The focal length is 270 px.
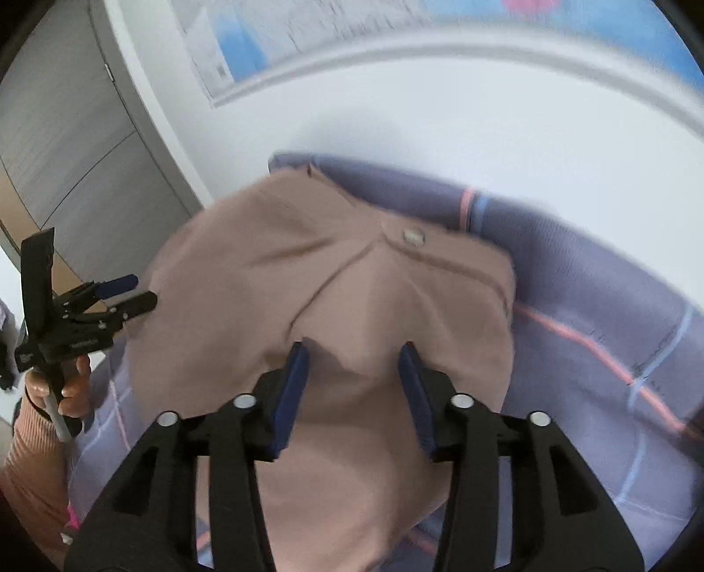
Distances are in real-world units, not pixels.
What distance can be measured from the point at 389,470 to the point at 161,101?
1103mm

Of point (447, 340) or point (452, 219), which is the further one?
point (452, 219)

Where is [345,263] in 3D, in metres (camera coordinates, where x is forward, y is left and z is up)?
(0.162, 0.002, 0.014)

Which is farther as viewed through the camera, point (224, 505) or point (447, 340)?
point (447, 340)

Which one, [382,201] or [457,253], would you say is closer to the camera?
[457,253]

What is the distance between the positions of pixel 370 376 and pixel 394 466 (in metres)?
0.042

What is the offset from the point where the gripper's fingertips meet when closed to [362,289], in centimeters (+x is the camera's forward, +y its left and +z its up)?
(1.5, -0.6, 3.5)

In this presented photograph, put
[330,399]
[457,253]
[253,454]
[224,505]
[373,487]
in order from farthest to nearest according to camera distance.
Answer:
[457,253], [330,399], [373,487], [253,454], [224,505]

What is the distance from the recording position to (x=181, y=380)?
140 mm

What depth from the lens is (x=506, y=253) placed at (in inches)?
6.00

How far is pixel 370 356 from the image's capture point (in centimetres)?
12.1

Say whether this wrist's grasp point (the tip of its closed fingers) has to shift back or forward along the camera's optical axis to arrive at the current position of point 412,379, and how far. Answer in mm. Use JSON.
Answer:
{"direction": "back", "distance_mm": 35}

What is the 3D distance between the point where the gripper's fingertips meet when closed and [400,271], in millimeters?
56

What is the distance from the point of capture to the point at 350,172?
0.745ft

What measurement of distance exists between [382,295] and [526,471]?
107mm

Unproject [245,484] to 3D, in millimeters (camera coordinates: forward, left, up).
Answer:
(46, 23, -44)

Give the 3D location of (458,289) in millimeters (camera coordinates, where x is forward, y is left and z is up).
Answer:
(135, -58, -1)

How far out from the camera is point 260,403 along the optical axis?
7.6 cm

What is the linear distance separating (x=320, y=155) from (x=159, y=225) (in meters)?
1.118

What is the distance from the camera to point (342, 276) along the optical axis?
6.12 inches

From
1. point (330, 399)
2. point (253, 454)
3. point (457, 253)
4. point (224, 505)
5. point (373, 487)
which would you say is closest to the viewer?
point (224, 505)

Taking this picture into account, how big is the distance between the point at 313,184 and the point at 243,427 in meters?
0.214

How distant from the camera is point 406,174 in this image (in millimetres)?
189

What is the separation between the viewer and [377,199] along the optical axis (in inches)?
8.69

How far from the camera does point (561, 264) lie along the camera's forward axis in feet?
0.411

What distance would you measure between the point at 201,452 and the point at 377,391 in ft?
0.253

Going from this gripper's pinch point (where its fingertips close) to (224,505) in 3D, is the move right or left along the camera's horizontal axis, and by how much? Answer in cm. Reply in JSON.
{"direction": "left", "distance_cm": 2.7}
